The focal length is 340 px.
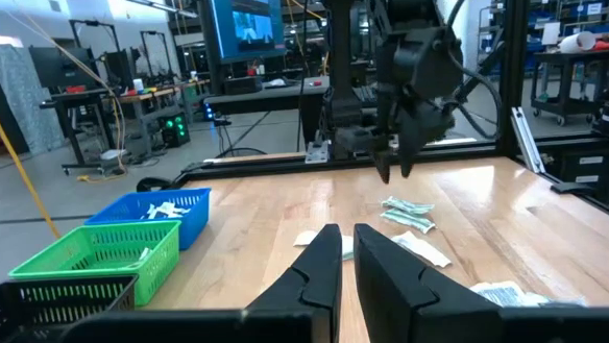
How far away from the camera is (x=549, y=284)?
33.3cm

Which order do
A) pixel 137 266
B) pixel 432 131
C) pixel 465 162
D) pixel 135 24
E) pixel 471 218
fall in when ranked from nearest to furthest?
pixel 137 266 < pixel 432 131 < pixel 471 218 < pixel 465 162 < pixel 135 24

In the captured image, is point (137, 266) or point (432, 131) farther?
point (432, 131)

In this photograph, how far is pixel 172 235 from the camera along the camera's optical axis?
0.43m

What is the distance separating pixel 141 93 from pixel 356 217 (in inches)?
166.07

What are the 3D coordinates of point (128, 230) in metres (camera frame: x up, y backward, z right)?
(-0.080, -0.456, -0.236)

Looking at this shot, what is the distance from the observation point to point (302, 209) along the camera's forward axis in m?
0.58

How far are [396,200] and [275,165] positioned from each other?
32.7 cm

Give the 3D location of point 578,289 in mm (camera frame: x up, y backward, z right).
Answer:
(-116, -320, 269)

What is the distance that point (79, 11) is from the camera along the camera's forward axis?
14.187 ft

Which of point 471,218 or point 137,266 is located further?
point 471,218

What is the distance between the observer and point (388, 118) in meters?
0.47

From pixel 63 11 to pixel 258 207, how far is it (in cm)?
511.5

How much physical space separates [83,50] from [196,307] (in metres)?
4.69

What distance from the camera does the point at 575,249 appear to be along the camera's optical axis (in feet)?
1.25

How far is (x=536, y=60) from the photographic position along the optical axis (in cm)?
349.9

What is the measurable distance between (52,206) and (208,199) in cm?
344.5

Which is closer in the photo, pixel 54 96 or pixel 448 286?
pixel 448 286

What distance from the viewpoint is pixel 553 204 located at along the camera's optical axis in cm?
49.4

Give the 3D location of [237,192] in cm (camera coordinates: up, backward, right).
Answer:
(-4.3, -69.0, -13.6)

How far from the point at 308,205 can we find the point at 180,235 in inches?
8.49

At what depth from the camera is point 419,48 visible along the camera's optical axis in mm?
372

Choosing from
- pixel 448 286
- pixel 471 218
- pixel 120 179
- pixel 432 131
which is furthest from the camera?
pixel 120 179
